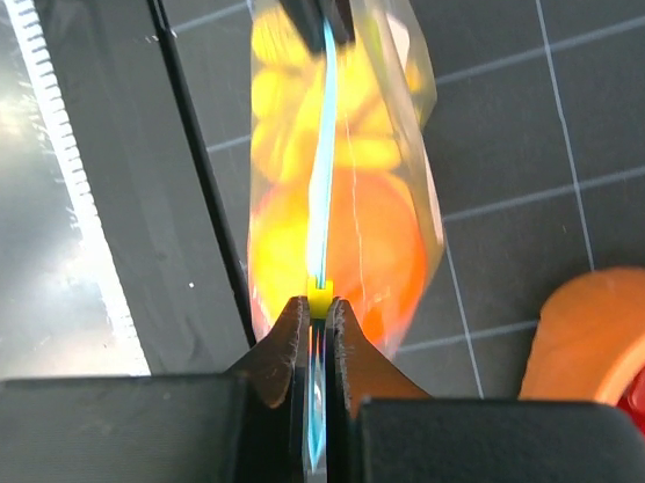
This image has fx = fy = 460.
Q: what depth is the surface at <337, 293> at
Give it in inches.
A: About 5.6 inches.
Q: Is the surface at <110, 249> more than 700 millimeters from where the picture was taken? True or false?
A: False
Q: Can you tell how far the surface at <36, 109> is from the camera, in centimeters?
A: Close to 41.7 centimeters.
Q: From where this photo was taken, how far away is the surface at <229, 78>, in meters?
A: Estimated at 0.388 meters.
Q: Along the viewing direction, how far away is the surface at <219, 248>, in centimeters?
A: Depth: 40.9 centimeters.
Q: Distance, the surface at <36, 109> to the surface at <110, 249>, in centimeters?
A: Best guess: 14.4 centimeters.
